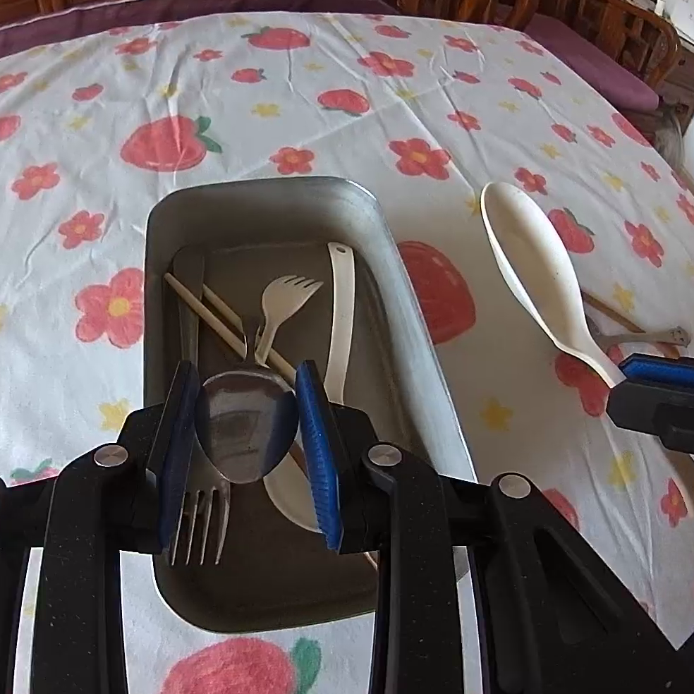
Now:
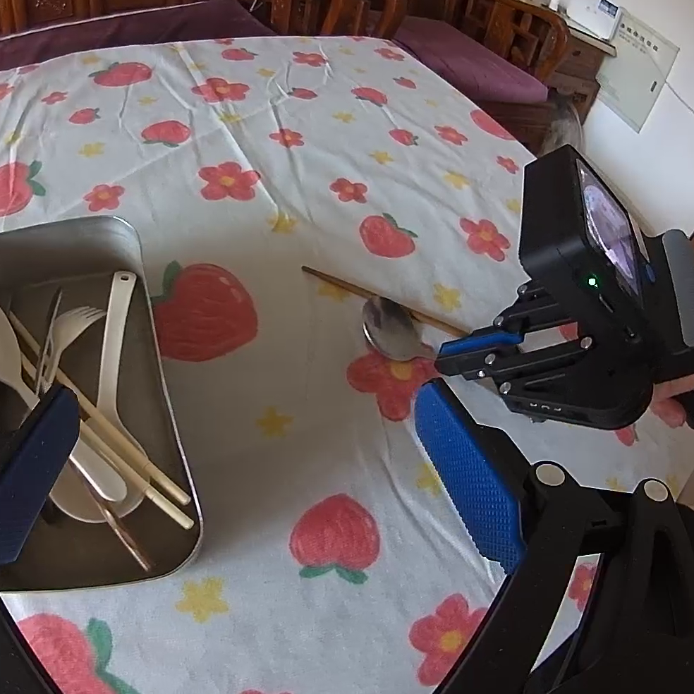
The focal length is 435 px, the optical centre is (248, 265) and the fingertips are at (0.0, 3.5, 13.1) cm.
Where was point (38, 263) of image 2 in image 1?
[237, 224]
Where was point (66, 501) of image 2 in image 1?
[283, 503]
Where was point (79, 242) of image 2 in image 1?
[294, 203]
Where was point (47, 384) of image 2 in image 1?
[262, 363]
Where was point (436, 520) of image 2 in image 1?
[621, 516]
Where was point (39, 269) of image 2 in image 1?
[235, 231]
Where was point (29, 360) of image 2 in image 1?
[234, 334]
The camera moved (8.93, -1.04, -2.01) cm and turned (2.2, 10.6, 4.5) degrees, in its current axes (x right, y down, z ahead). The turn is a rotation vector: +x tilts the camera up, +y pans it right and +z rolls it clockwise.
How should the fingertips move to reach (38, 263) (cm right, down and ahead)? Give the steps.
In image 1: (237, 224)
Lens distortion: too large to triangulate
Estimated depth ~ 27.0 cm
Right of the camera ~ -14.2 cm
Down from the camera ~ -0.2 cm
From the fingertips = (right, down, depth) - fingertips = (-14.2, -0.2, 27.0) - (0.0, 3.5, 13.1) = (-14.2, -3.7, 13.9) cm
Between the fingers? no
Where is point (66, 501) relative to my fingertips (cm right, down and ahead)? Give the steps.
In image 1: (283, 503)
Lens distortion: too large to triangulate
Estimated depth ~ 17.0 cm
Right of the camera ~ -8.6 cm
Down from the camera ~ 11.1 cm
From the fingertips = (right, down, depth) - fingertips = (-8.6, 11.1, 17.0) - (0.0, 3.5, 13.1) = (-8.6, 7.6, 3.9) cm
Between the fingers? no
